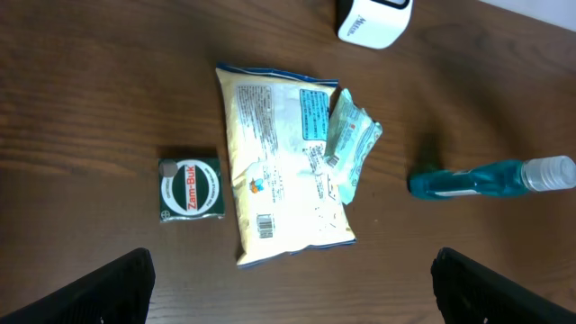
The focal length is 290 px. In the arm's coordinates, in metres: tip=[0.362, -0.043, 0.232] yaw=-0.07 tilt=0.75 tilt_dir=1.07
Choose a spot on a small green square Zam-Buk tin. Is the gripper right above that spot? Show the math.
Small green square Zam-Buk tin: pixel (189, 175)
Going straight down, the gripper lands at: (208, 236)
Error right in the picture ≈ -0.025 m
Error up in the picture ≈ 0.059 m
Picture right, in the arm's axes = (cos(yaw), sin(yaw)) = (cos(-0.07), sin(-0.07)) = (0.998, -0.070)
Picture up, in the arm's axes = (-sin(yaw), cos(yaw)) = (0.070, 0.998)
Move = error right × picture right + error up × picture up = -0.025 × (0.998, -0.070) + 0.059 × (0.070, 0.998) = (-0.021, 0.061) m
Goal = tip + move = (0.362, -0.043) + (-0.021, 0.061) = (0.341, 0.018) m
Length of the move = √((-0.021)² + 0.061²) = 0.065 m
Lined up (within 0.02 m)? 0.065 ≥ 0.02, so no
